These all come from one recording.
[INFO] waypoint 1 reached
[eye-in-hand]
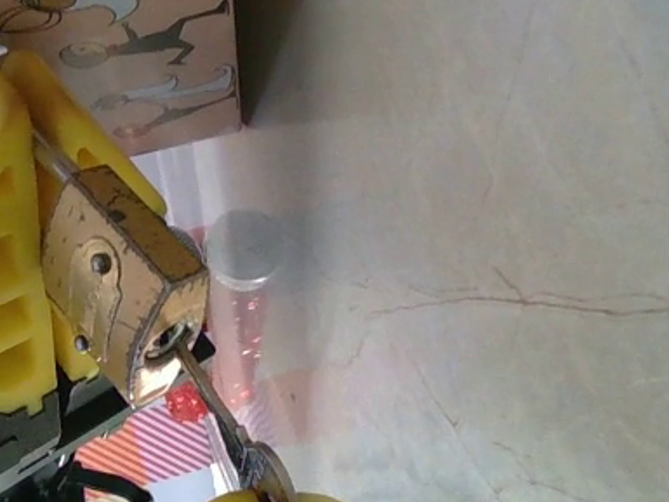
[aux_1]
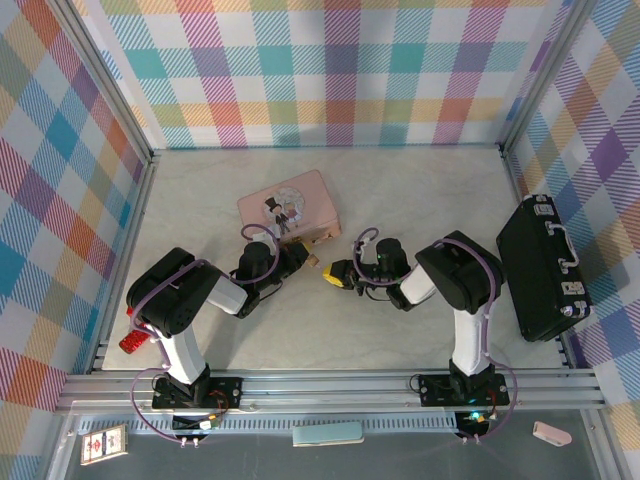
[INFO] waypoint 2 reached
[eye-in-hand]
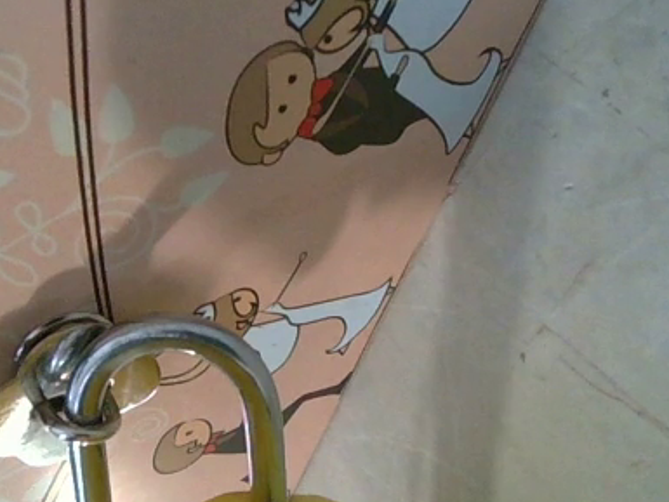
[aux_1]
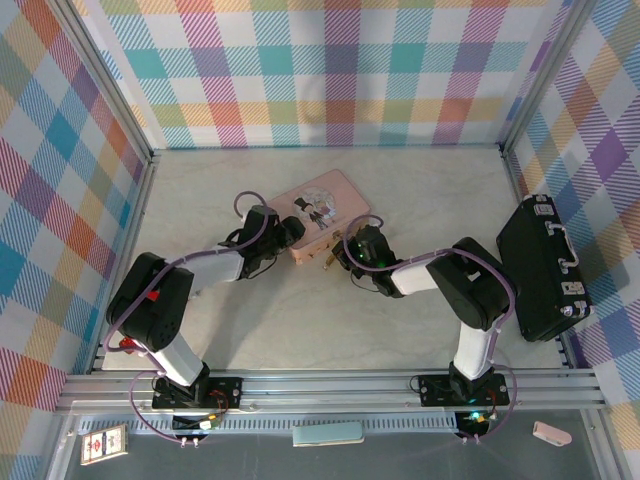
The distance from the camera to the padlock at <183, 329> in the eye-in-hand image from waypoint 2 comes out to 3 inches.
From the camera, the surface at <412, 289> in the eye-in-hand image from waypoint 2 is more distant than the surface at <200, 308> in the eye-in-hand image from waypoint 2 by 1 inch.
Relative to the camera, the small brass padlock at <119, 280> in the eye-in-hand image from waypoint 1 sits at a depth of 4 inches.
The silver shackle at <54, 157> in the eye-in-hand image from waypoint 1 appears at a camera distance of 4 inches.
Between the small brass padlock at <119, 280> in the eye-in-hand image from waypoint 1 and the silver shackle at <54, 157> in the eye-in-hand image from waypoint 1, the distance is 1 inch.
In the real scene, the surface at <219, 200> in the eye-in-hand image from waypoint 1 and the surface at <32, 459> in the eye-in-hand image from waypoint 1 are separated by 8 inches, point to point.
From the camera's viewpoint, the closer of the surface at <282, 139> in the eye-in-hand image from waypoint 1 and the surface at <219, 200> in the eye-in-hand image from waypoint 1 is the surface at <282, 139> in the eye-in-hand image from waypoint 1.
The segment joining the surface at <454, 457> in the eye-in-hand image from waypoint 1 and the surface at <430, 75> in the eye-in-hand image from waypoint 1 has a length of 3 inches.
